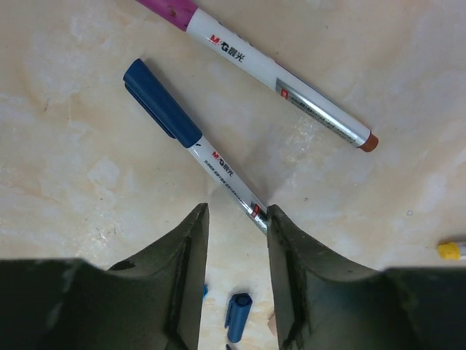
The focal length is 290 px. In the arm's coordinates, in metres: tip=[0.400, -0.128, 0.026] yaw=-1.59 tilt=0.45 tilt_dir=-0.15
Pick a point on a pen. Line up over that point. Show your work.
Pen: at (182, 14)
Spot straight below the gripper: (238, 209)
Offset right in the picture ≈ -0.021 m
Offset up in the picture ≈ 0.091 m
Picture right, in the arm's axes = (cos(yaw), sin(yaw)) = (cos(-1.59), sin(-1.59)) = (-0.019, -1.000)
Picture up, in the arm's axes = (-sin(yaw), cos(yaw)) = (1.000, -0.019)
Move = offset right × picture right + offset up × picture up = -0.021 × (-0.019, -1.000) + 0.091 × (1.000, -0.019) = (0.091, 0.019) m
Goal = tip + move = (0.400, -0.128) + (0.091, 0.019) = (0.491, -0.109) m
Length of the move = √(0.091² + 0.019²) = 0.093 m
Lined up before the move (within 0.02 m)? 0.093 ≥ 0.02, so no
